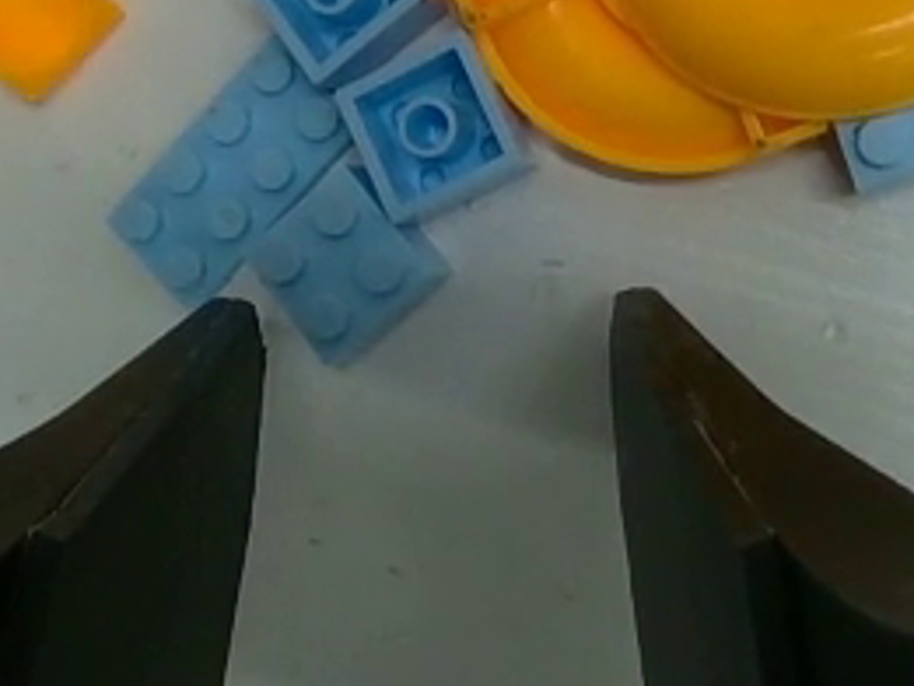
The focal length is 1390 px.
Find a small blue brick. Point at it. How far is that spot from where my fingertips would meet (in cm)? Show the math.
Where the fingertips would meet: pixel (434, 325), depth ≈ 14.9 cm
Small blue brick: pixel (260, 145), depth ≈ 16.3 cm
Ahead = object depth - fingertip depth = 16.3 - 14.9 = 1.4 cm
Right of the fingertips ≈ -2.1 cm
Down from the fingertips ≈ -1.9 cm
Distance = sqrt(ahead^2 + right^2 + down^2) = sqrt(1.4^2 + (-2.1)^2 + (-1.9)^2) = 3.2 cm
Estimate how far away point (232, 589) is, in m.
0.134
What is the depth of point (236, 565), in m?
0.137
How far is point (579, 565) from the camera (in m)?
0.154
